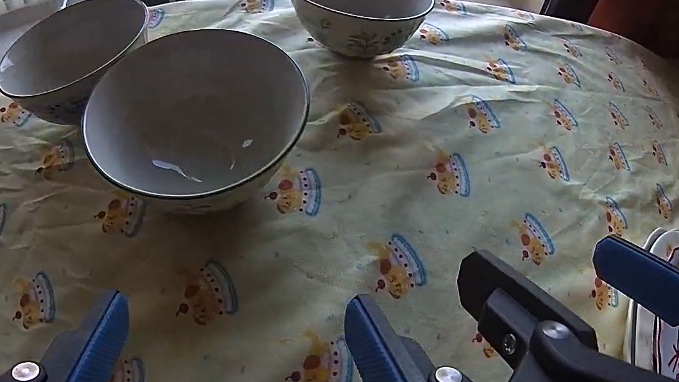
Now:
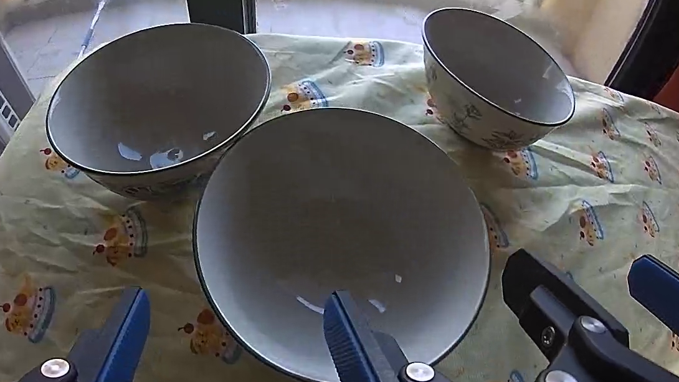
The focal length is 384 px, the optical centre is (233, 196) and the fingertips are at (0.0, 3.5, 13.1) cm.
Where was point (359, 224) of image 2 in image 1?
[216, 113]
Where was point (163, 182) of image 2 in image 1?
[70, 98]
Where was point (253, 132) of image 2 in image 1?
[126, 56]
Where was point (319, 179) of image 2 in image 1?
[181, 84]
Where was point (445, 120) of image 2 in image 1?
[322, 43]
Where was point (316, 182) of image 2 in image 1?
[179, 87]
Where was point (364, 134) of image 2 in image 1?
[210, 46]
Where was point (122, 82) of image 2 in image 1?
[52, 48]
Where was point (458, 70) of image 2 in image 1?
out of view
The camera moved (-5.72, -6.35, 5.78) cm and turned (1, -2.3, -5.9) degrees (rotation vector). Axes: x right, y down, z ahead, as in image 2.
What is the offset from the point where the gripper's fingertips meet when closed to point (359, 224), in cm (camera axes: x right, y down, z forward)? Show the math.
Match in image 1: (216, 113)
Lens distortion: small
With the camera's turn undone = (216, 113) rotated by (-1, 2.3, 5.9) degrees = (240, 120)
Shift in x = 240 - 359 = -119 px
Pixels from centre = 240 - 233 = 7 px
Depth = (focal length * move right - pixels from centre * move ahead) / shift = (384 * (-5.72) - 7 * 5.78) / (-119) = (-2196.48 - 40.46) / (-119) = -2236.94 / (-119) = 18.8 cm
Right of the camera: about 6.4 cm
Down from the camera: about 1.4 cm
Offset = (right, down, depth) - fingertips = (6.4, 1.4, 18.8) - (0.0, 3.5, 13.1) = (6.4, -2.1, 5.7) cm
Is that point where the fingertips would close? no
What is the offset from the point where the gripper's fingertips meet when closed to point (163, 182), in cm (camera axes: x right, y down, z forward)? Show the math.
Match in image 1: (70, 98)
Lens distortion: too large to triangulate
Depth: about 17.9 cm
Right of the camera = (x - centre x) * depth / focal length = (163 - 233) * 17.9 / 384 = -3.3 cm
Down from the camera = (y - centre y) * depth / focal length = (182 - 196) * 17.9 / 384 = -0.7 cm
Offset = (right, down, depth) - fingertips = (-3.3, -0.7, 17.9) - (0.0, 3.5, 13.1) = (-3.3, -4.2, 4.8) cm
Is that point where the fingertips would close? no
